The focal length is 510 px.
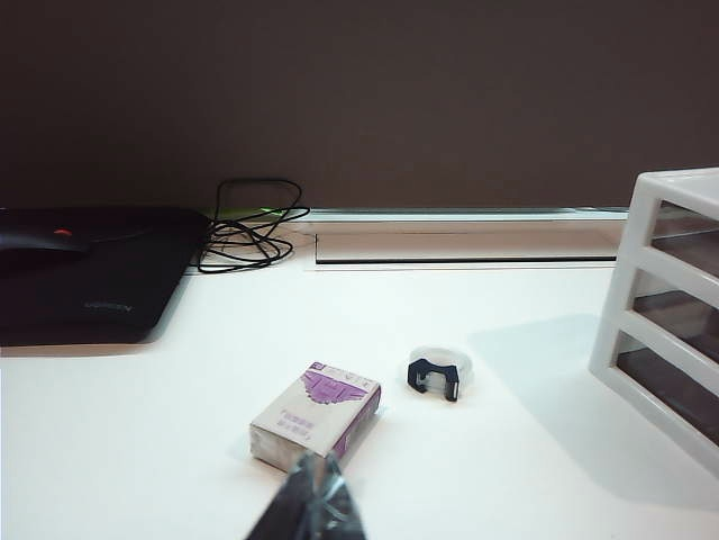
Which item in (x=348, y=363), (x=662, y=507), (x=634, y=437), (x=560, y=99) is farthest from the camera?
(x=560, y=99)

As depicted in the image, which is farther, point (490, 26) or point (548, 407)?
point (490, 26)

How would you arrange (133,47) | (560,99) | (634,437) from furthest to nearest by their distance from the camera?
(560,99)
(133,47)
(634,437)

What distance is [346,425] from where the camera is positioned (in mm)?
306

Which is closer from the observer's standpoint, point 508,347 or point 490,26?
point 508,347

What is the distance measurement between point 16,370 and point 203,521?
220 millimetres

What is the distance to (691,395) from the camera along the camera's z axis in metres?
0.33

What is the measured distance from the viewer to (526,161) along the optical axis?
2.174 feet

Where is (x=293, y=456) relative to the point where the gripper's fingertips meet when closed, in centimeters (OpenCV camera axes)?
(-3.4, 6.9, 20.2)

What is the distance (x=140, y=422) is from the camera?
0.34 metres

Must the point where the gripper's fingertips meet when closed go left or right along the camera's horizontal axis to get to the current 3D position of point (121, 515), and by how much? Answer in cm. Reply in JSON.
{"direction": "left", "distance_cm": 12.5}

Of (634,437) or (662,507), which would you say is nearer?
(662,507)

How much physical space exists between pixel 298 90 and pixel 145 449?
0.43 meters

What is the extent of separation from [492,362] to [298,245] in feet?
0.98

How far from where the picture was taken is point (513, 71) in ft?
1.99

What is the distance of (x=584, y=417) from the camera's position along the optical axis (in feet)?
1.17

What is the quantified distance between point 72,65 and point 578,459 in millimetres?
618

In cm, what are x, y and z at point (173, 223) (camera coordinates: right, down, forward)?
(-23.0, -5.7, 60.2)

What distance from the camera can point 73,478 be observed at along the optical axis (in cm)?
30.0

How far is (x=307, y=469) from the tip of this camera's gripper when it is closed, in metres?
0.18

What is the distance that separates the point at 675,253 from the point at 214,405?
323mm

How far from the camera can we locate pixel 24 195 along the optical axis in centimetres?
62.3

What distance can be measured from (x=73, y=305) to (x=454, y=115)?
45.8cm

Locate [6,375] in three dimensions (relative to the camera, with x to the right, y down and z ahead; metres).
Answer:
(-0.273, 0.078, 0.385)

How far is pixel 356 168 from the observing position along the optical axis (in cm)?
64.7

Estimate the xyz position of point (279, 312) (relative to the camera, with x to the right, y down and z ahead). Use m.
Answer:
(-0.084, 0.038, 0.477)

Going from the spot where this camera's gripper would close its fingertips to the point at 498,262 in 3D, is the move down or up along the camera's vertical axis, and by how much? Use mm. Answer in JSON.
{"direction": "up", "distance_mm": 48}
